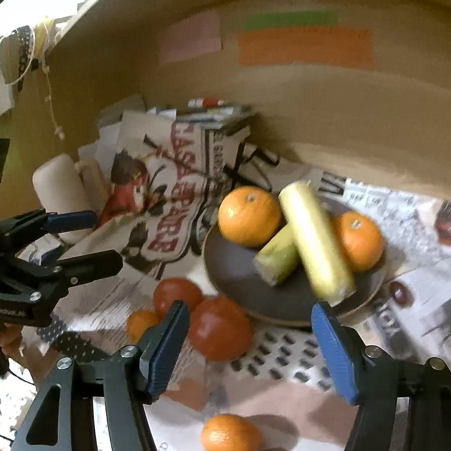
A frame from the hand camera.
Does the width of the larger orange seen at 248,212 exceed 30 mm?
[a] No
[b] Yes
[b]
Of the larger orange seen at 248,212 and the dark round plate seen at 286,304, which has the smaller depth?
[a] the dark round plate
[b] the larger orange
[a]
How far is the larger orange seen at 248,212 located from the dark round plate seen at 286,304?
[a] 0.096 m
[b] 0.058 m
[a]
